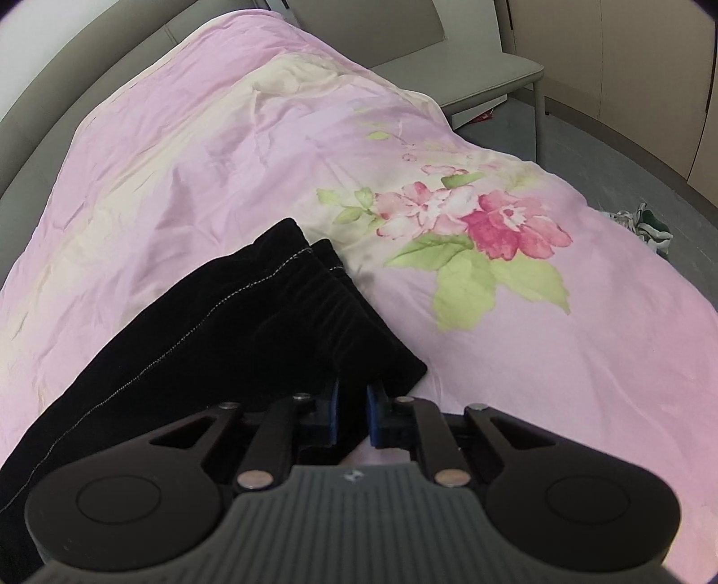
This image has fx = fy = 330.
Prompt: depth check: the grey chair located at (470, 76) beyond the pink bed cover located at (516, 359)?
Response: Yes

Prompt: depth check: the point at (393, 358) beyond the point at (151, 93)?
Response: No

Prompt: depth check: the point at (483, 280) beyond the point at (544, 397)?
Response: Yes

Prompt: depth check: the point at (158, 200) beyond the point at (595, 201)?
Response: No

